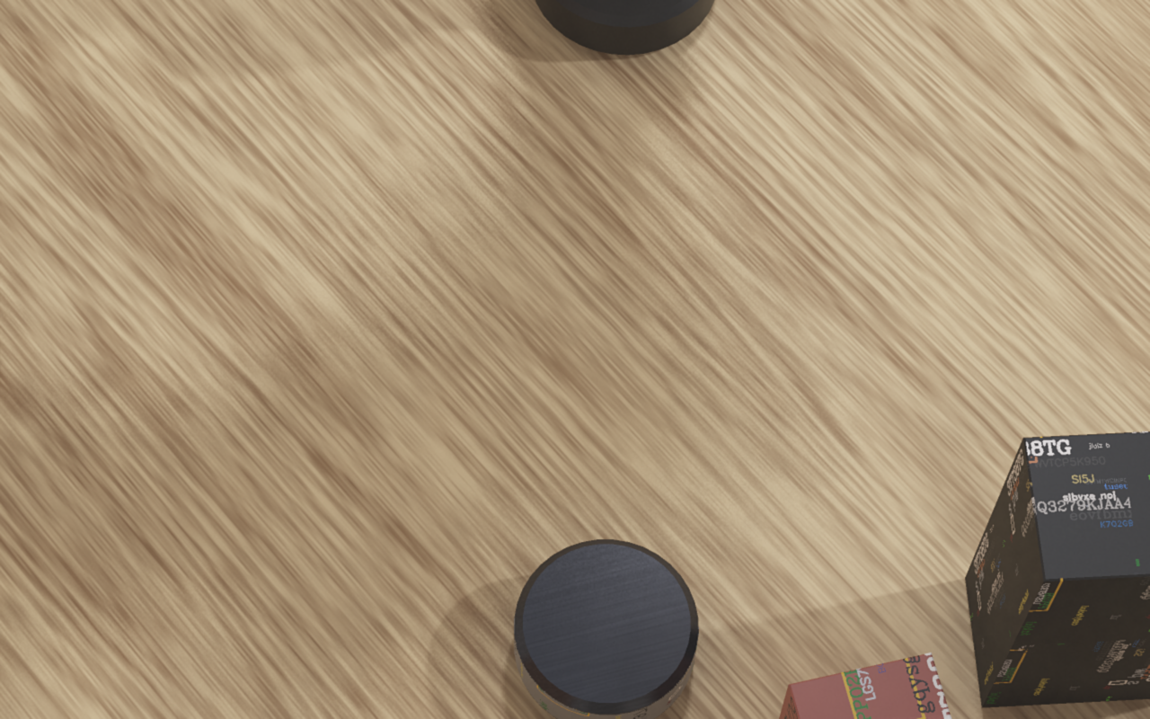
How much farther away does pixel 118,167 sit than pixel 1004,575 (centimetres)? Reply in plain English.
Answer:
Behind pixel 1004,575, at a greater camera distance, sits pixel 118,167, by 18 centimeters.
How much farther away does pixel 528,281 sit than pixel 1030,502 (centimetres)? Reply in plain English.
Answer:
Behind pixel 1030,502, at a greater camera distance, sits pixel 528,281, by 22 centimeters.
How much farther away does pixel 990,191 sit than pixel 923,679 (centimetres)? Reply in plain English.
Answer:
Behind pixel 923,679, at a greater camera distance, sits pixel 990,191, by 18 centimeters.
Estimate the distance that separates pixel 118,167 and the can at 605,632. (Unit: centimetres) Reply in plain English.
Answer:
The distance separating pixel 118,167 and the can at 605,632 is roughly 36 centimeters.
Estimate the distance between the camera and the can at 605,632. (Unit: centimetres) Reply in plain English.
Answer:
The estimated depth of the can at 605,632 from the camera is 124 centimeters.
